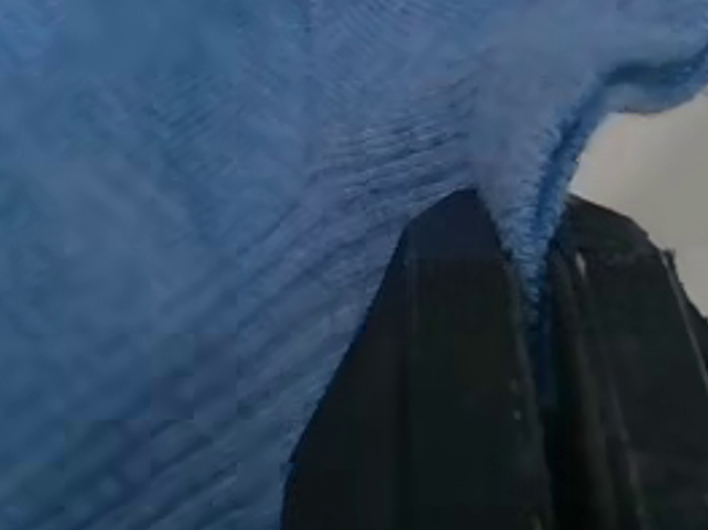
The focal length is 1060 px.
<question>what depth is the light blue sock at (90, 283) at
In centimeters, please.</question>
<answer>Roughly 12.5 centimeters.</answer>
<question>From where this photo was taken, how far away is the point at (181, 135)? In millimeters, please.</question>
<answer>129 millimeters, roughly.</answer>
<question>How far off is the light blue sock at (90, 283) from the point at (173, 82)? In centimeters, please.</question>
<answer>roughly 2.7 centimeters</answer>
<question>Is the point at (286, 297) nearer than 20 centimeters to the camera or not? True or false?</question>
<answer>true</answer>
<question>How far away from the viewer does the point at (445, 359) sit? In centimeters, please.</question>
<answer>I'd estimate 6.9 centimeters.</answer>
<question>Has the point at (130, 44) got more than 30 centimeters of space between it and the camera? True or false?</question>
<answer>false</answer>
